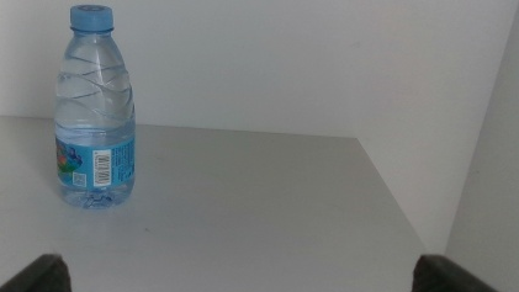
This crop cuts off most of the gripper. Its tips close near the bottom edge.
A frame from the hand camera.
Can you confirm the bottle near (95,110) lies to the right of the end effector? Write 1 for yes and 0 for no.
0
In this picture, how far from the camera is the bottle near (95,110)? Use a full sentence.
The picture puts the bottle near (95,110) at a depth of 0.460 m.
